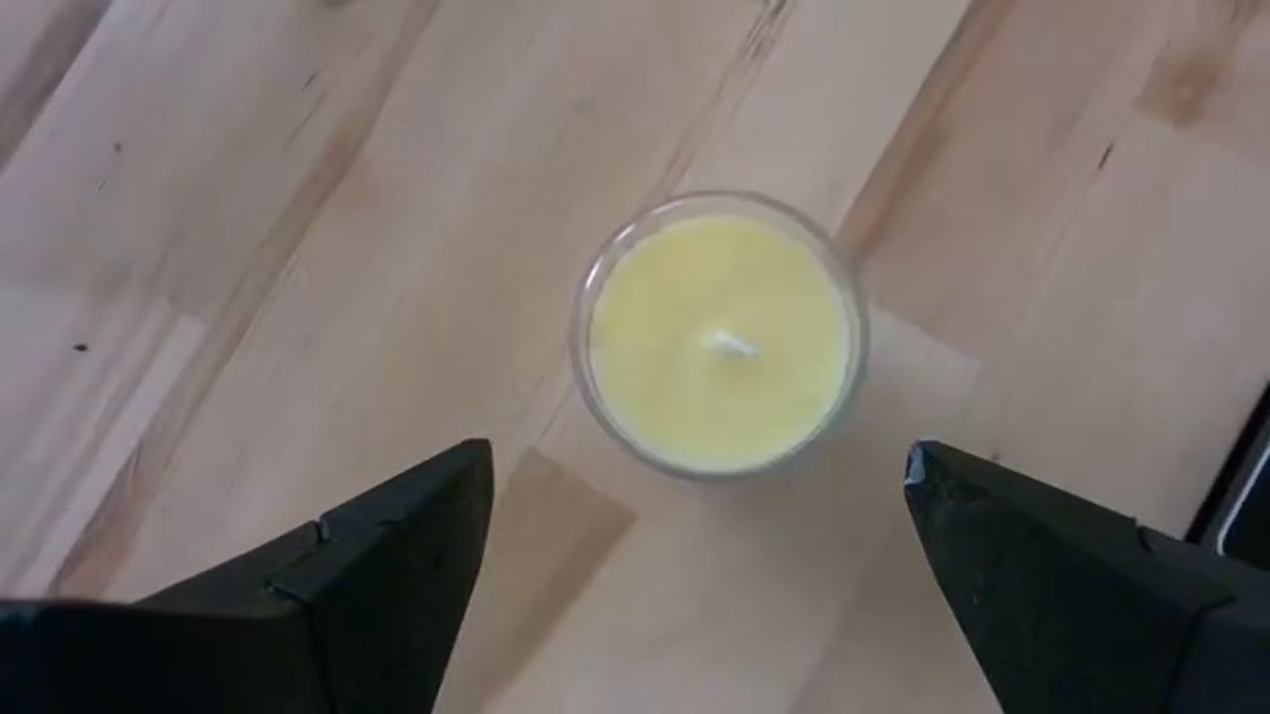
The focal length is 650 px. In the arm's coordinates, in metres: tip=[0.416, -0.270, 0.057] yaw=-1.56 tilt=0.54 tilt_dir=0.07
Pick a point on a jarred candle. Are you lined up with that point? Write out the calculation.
Jarred candle: pixel (721, 330)
Going straight down, the gripper lands at: (697, 474)
Gap right in the image ≈ 0.005 m
Gap up in the image ≈ 0.026 m
Image right, in the arm's axes = (cos(yaw), sin(yaw)) = (cos(-1.56), sin(-1.56)) = (0.011, -1.000)
Image up, in the arm's axes = (-sin(yaw), cos(yaw)) = (1.000, 0.011)
Move = gap right × image right + gap up × image up = 0.005 × (0.011, -1.000) + 0.026 × (1.000, 0.011) = (0.026, -0.005) m
New position = tip + move = (0.416, -0.270) + (0.026, -0.005) = (0.442, -0.275) m
Length of the move = √(0.026² + (-0.005)²) = 0.026 m
Lined up (within 0.02 m)? 0.026 ≥ 0.02, so no
